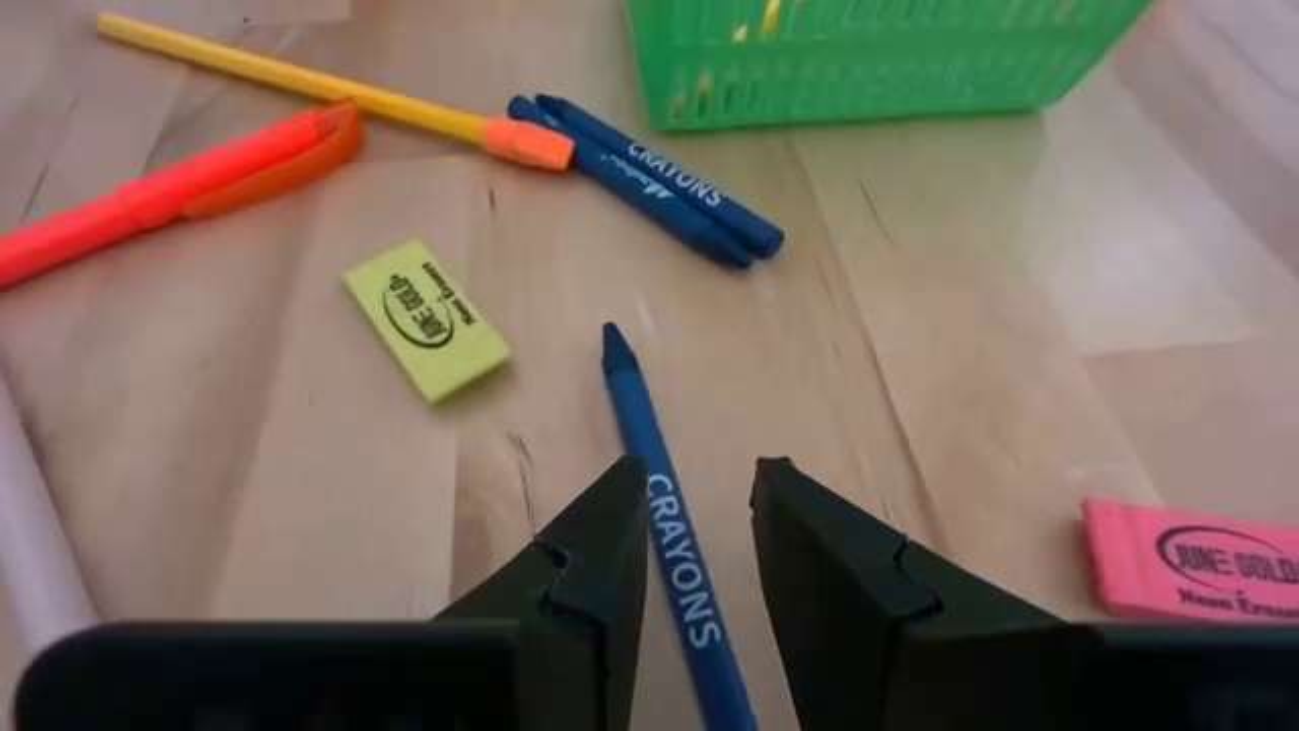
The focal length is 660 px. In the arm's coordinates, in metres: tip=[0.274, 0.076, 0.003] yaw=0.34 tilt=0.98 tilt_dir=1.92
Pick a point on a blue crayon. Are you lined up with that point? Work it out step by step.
Blue crayon: at (648, 439)
Going straight down, the gripper lands at: (704, 528)
Gap right in the picture ≈ -0.011 m
Gap up in the picture ≈ 0.017 m
Picture right, in the arm's axes = (cos(yaw), sin(yaw)) = (cos(0.34), sin(0.34)) = (0.943, 0.333)
Picture up, in the arm's axes = (-sin(yaw), cos(yaw)) = (-0.333, 0.943)
Move = gap right * picture right + gap up * picture up = -0.011 * (0.943, 0.333) + 0.017 * (-0.333, 0.943) = (-0.016, 0.012) m
Target = tip + move = (0.274, 0.076) + (-0.016, 0.012) = (0.258, 0.088) m
Distance to move = sqrt((-0.016)^2 + 0.012^2) = 0.02000 m
Lined up (within 0.02 m)? 0.02000 >= 0.02, so no
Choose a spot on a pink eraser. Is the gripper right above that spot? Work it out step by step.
Pink eraser: at (1198, 559)
Going straight down, the gripper lands at: (704, 528)
Gap right in the picture ≈ 0.087 m
Gap up in the picture ≈ -0.008 m
Picture right, in the arm's axes = (cos(yaw), sin(yaw)) = (cos(0.34), sin(0.34)) = (0.943, 0.333)
Picture up, in the arm's axes = (-sin(yaw), cos(yaw)) = (-0.333, 0.943)
Move = gap right * picture right + gap up * picture up = 0.087 * (0.943, 0.333) + (-0.008) * (-0.333, 0.943) = (0.085, 0.021) m
Target = tip + move = (0.274, 0.076) + (0.085, 0.021) = (0.359, 0.097) m
Distance to move = sqrt(0.085^2 + 0.021^2) = 0.088 m
Lined up (within 0.02 m)? 0.088 >= 0.02, so no
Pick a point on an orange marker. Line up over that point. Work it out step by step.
Orange marker: at (183, 187)
Going straight down, the gripper lands at: (704, 528)
Gap right in the picture ≈ -0.129 m
Gap up in the picture ≈ 0.084 m
Picture right, in the arm's axes = (cos(yaw), sin(yaw)) = (cos(0.34), sin(0.34)) = (0.943, 0.333)
Picture up, in the arm's axes = (-sin(yaw), cos(yaw)) = (-0.333, 0.943)
Move = gap right * picture right + gap up * picture up = -0.129 * (0.943, 0.333) + 0.084 * (-0.333, 0.943) = (-0.150, 0.036) m
Target = tip + move = (0.274, 0.076) + (-0.150, 0.036) = (0.124, 0.112) m
Distance to move = sqrt((-0.150)^2 + 0.036^2) = 0.154 m
Lined up before moving (within 0.02 m)? 0.154 >= 0.02, so no
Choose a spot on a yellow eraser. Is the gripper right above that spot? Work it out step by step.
Yellow eraser: at (425, 321)
Going straight down, the gripper lands at: (704, 528)
Gap right in the picture ≈ -0.061 m
Gap up in the picture ≈ 0.045 m
Picture right, in the arm's axes = (cos(yaw), sin(yaw)) = (cos(0.34), sin(0.34)) = (0.943, 0.333)
Picture up, in the arm's axes = (-sin(yaw), cos(yaw)) = (-0.333, 0.943)
Move = gap right * picture right + gap up * picture up = -0.061 * (0.943, 0.333) + 0.045 * (-0.333, 0.943) = (-0.073, 0.022) m
Target = tip + move = (0.274, 0.076) + (-0.073, 0.022) = (0.201, 0.098) m
Distance to move = sqrt((-0.073)^2 + 0.022^2) = 0.076 m
Lined up (within 0.02 m)? 0.076 >= 0.02, so no
